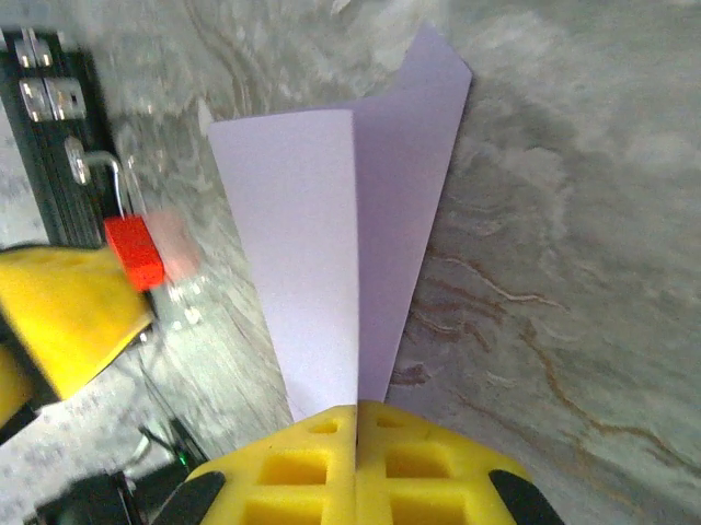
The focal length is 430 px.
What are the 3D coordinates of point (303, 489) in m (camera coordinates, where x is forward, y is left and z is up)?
(0.060, 0.007, -0.032)

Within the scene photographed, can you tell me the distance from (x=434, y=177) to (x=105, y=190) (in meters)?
0.39

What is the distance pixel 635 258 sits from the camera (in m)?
0.07

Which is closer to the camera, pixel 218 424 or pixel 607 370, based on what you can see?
pixel 607 370

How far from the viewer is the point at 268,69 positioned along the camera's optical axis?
0.14 meters

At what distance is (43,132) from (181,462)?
13.90 inches

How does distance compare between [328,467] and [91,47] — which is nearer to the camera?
[328,467]

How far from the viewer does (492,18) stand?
0.08 meters

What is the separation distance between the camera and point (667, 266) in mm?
65

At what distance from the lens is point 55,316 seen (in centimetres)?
14.6

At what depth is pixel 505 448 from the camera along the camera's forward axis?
0.10 m

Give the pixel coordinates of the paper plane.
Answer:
(351,252)

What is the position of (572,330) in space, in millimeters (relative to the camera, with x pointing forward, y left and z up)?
(81, -42, -13)

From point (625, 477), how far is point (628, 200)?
53mm

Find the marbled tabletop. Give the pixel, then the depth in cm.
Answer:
[570,219], 7.6 cm

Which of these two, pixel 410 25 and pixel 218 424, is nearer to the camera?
pixel 410 25

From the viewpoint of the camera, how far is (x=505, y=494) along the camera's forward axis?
5.7 centimetres

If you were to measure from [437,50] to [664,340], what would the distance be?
6.8 cm

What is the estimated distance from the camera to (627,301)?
71mm
